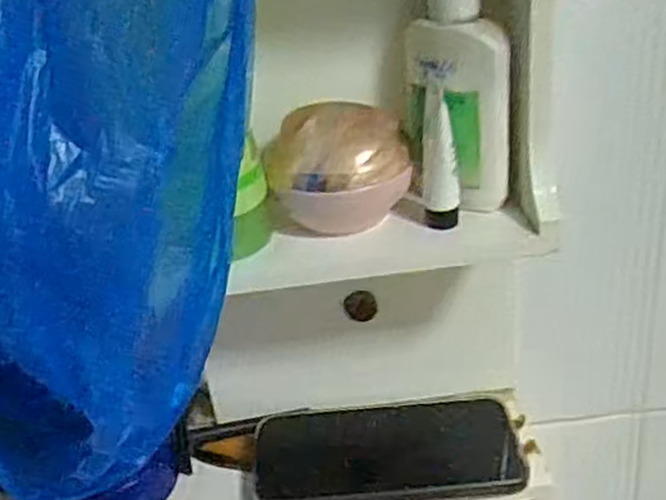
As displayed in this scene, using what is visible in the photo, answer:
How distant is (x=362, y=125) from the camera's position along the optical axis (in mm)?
379

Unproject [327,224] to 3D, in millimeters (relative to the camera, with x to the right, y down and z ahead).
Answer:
(-3, -13, 398)

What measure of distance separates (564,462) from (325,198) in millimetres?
310

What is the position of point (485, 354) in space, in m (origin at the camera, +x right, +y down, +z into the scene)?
(0.098, 0.067, 0.510)

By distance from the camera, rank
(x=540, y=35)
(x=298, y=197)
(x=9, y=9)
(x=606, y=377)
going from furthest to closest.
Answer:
1. (x=606, y=377)
2. (x=9, y=9)
3. (x=298, y=197)
4. (x=540, y=35)

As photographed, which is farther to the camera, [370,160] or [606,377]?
[606,377]

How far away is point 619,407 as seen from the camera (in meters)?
0.545

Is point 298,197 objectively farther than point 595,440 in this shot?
No

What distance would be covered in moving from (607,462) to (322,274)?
0.988ft

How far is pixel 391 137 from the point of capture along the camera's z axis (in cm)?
38.0

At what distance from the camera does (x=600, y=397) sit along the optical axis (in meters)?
0.546

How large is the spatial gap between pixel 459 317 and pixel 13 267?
0.887 feet

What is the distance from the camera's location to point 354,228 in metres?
0.403

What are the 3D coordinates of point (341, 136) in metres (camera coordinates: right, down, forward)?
(0.004, -0.053, 0.372)

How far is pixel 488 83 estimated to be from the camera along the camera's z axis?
0.374m

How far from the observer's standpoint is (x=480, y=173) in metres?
0.392

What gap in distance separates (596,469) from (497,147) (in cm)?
30.8

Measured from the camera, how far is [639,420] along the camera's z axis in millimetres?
556

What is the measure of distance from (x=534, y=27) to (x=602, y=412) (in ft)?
1.012

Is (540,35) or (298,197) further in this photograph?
(298,197)

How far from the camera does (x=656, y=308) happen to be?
50.9 cm

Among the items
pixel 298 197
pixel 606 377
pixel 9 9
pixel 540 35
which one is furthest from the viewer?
pixel 606 377

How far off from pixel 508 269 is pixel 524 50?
169 mm
